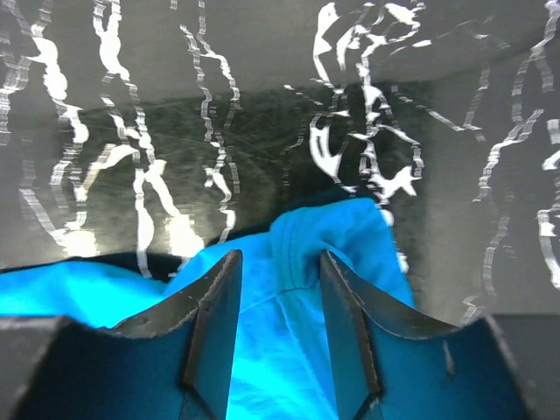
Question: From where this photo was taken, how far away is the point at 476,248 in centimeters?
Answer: roughly 17.2 cm

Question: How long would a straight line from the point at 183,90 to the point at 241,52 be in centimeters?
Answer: roughly 3.4 cm

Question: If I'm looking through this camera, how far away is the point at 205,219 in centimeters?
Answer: roughly 18.1 cm

